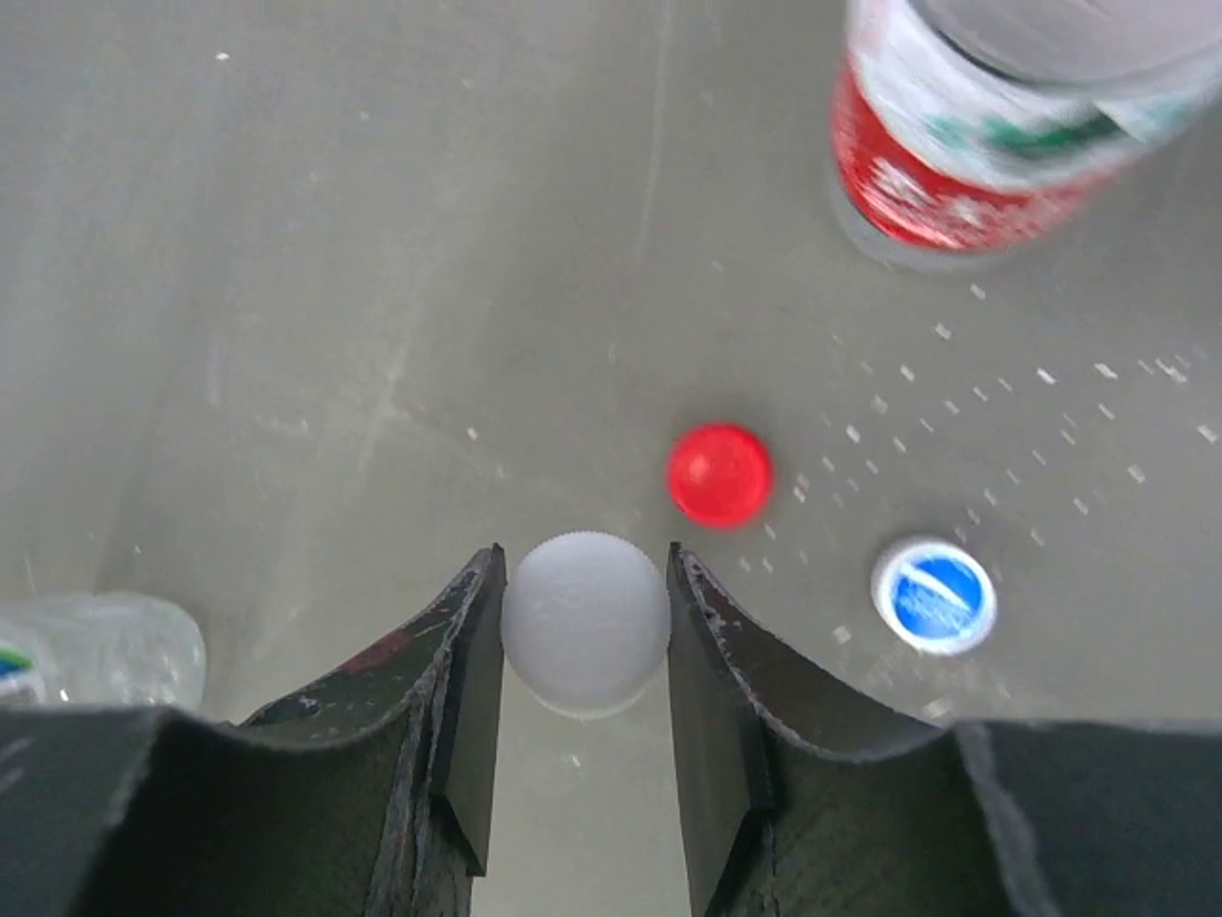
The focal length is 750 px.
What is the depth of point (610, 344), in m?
0.240
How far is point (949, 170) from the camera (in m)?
0.136
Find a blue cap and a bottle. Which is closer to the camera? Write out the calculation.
Blue cap: pixel (936, 597), depth ≈ 20.5 cm
Bottle: pixel (121, 648), depth ≈ 23.7 cm
Compare the depths: 20.5 < 23.7
Answer: blue cap
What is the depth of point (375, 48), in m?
0.257
